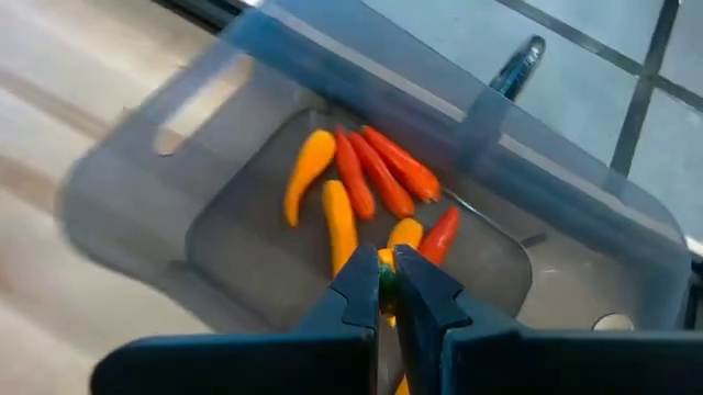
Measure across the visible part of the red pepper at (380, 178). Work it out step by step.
Real size ≈ 5.9 cm
Opposite edges: (348, 135), (409, 216)
Size in the image = √((409 - 348)² + (216 - 135)²) = 101 px
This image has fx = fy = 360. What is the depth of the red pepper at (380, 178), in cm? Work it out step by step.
Depth = focal length × real size / size in the image = 360 × 5.9 / 101 = 21.0 cm
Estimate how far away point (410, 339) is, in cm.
8.0
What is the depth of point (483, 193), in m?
0.217
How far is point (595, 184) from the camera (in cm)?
17.8
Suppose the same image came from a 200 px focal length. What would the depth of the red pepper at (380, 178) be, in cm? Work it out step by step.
Depth = focal length × real size / size in the image = 200 × 5.9 / 101 = 11.7 cm
